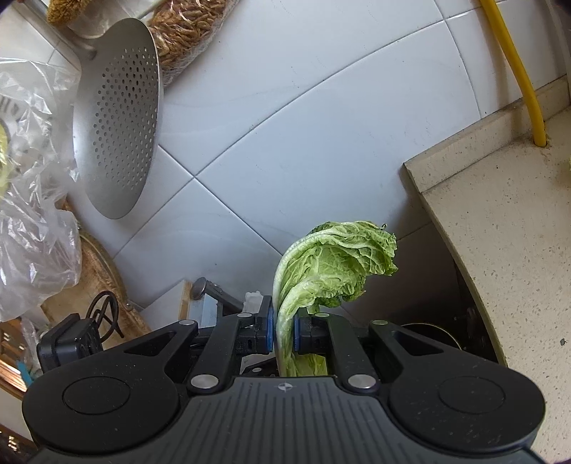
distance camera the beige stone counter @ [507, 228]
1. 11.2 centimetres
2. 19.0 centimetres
2
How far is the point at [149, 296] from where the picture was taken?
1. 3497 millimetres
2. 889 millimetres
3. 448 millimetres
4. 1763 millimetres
3
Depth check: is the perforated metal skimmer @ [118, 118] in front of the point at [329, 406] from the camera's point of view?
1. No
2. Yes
1
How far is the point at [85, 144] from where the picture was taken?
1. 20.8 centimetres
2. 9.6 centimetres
1
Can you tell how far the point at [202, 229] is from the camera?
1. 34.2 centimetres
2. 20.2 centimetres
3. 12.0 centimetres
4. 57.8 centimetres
1
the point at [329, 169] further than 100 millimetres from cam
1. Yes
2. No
1
